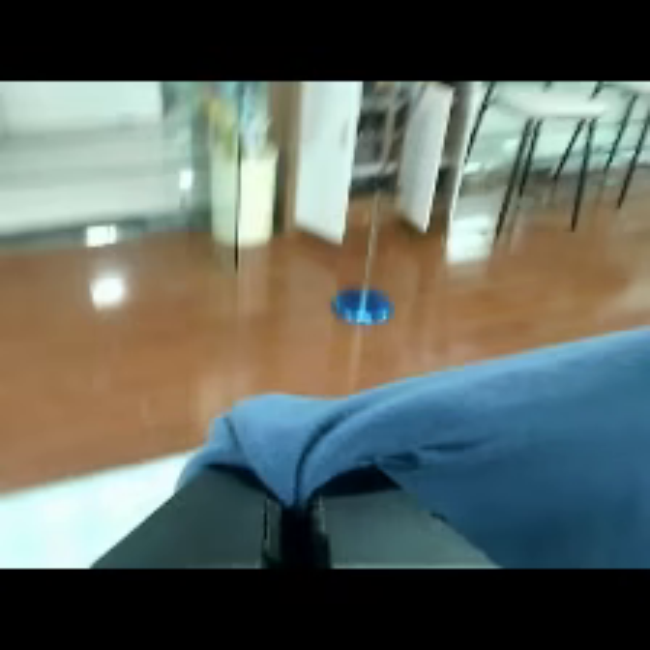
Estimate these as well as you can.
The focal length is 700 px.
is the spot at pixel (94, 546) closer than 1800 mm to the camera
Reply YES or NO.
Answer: YES
